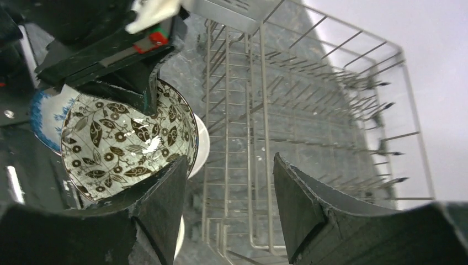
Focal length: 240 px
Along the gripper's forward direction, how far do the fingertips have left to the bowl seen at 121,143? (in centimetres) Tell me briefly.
Around 6.3 cm forward.
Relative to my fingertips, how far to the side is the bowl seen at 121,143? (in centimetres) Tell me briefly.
Roughly 11.2 cm to the left for the bowl seen at 121,143.
